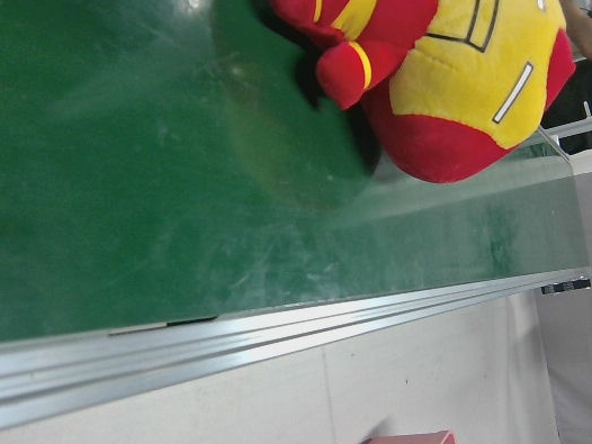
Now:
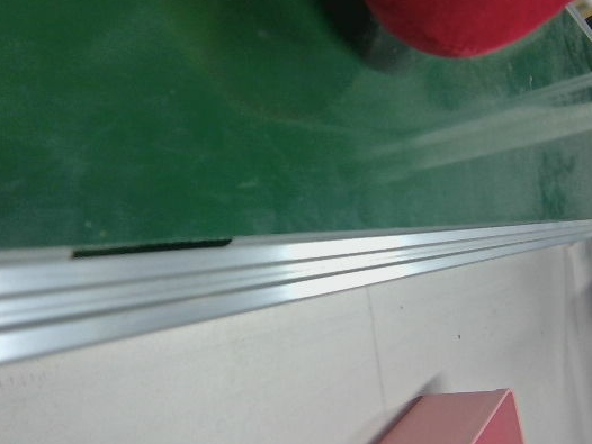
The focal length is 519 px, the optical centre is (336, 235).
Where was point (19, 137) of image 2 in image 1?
[80, 252]
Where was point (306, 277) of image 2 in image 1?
[274, 341]
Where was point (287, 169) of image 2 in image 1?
[261, 257]
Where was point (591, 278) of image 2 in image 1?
[531, 324]
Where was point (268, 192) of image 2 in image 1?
[246, 277]
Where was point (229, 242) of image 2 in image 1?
[214, 318]
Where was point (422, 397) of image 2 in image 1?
[371, 440]
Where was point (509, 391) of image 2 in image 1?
[449, 433]
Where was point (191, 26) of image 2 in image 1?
[194, 156]
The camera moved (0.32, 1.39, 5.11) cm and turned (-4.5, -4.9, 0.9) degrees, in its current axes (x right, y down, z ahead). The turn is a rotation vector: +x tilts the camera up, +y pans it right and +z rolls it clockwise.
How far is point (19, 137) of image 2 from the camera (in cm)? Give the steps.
Same point in image 1: (80, 252)
Lens distortion: small
Without the rotation = (80, 252) rotated by (4.5, 4.9, -0.9) degrees = (133, 215)
Shift in x = 133 − 19 = 114 px
Pixels from centre = 133 − 336 = -203 px
Depth = (focal length × move right − pixels from centre × move ahead) ÷ shift = (519 × 0.32 − (-203) × 5.11) ÷ 114 = (166.08 − (-1037.33)) ÷ 114 = 1203.41 ÷ 114 = 10.6 cm
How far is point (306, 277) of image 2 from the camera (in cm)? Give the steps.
Same point in image 1: (274, 341)
Lens distortion: small
Without the rotation = (274, 341) rotated by (4.5, 4.9, -0.9) degrees = (321, 299)
Shift in y = 299 − 277 = 22 px
Pixels from centre = 299 − 235 = 64 px
Depth = (focal length × move down − pixels from centre × move ahead) ÷ shift = (519 × 1.39 − 64 × 5.11) ÷ 22 = (721.41 − 327.04) ÷ 22 = 394.37 ÷ 22 = 17.9 cm
